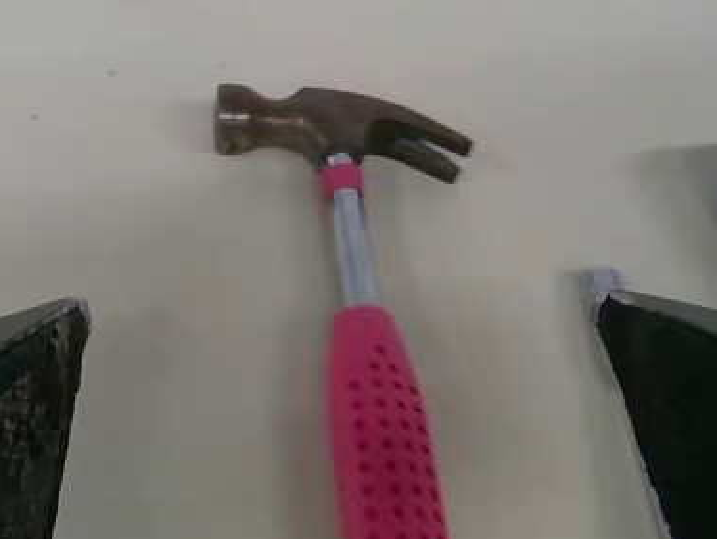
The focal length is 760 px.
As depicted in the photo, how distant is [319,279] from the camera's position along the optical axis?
18.6cm

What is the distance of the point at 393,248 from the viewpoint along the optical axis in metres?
0.196

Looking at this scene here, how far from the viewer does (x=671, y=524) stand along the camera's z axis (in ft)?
0.297

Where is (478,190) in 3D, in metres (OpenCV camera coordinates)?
(0.033, -0.022, 0.214)

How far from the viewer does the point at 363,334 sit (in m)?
0.170

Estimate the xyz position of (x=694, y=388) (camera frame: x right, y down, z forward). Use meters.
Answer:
(0.036, 0.013, 0.085)

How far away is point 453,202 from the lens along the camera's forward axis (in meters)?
0.210

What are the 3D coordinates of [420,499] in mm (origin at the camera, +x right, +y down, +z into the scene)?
(12, 44, 148)

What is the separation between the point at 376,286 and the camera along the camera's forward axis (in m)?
0.182

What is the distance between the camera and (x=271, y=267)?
18.5cm

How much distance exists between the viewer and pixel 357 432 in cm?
15.3

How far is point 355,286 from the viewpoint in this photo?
18.1 cm

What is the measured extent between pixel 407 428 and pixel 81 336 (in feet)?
0.252
